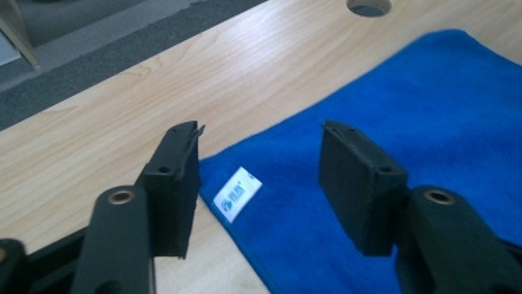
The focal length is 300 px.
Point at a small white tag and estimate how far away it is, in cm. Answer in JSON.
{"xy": [241, 186], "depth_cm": 22.1}
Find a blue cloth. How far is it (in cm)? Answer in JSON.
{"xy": [432, 104], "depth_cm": 25.6}
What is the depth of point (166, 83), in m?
0.30
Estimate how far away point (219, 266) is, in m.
0.20
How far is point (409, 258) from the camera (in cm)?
6.5
